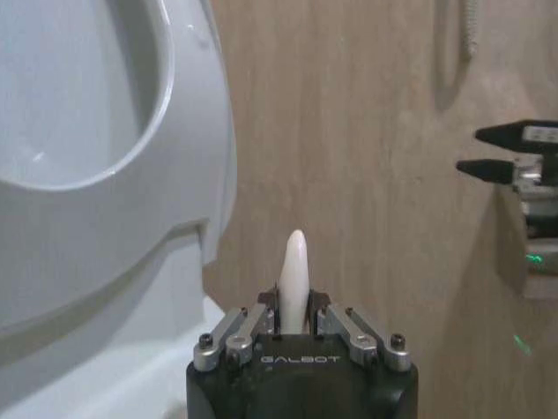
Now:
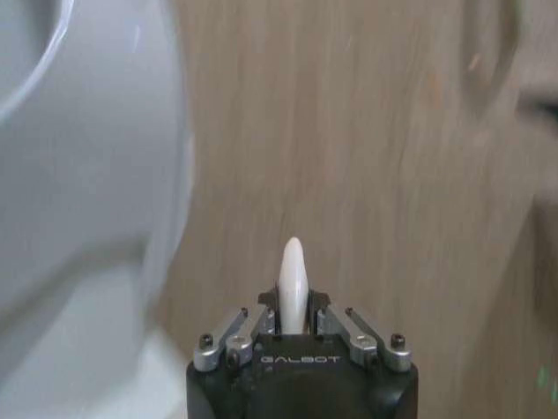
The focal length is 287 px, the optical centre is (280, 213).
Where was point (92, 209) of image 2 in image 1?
[177, 201]
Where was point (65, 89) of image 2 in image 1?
[164, 120]
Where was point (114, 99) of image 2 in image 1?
[188, 123]
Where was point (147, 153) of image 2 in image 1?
[206, 159]
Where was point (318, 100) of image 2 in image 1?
[321, 106]
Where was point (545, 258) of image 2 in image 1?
[504, 231]
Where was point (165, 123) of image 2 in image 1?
[216, 137]
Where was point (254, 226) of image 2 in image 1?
[267, 215]
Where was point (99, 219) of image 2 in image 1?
[180, 207]
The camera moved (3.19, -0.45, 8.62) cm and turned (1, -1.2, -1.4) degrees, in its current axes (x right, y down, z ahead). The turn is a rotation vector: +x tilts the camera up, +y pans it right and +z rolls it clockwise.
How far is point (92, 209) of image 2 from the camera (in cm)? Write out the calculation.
In image 1: (177, 201)
Lens distortion: small
Corrected for the turn = (177, 201) rotated by (-1, 1.2, 1.4) degrees = (184, 204)
Parallax in x = 184 - 92 = 92 px
Pixels from centre = 184 - 280 = -96 px
Depth = (focal length * move right - pixels from centre * move ahead) / parallax = (287 * 3.19 - (-96) * 8.62) / 92 = (915.53 - (-827.52)) / 92 = 1743.05 / 92 = 18.9 cm
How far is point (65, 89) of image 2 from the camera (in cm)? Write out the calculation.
In image 1: (164, 120)
Lens distortion: small, but non-square pixels can throw off triangulation
Depth ~ 17.0 cm
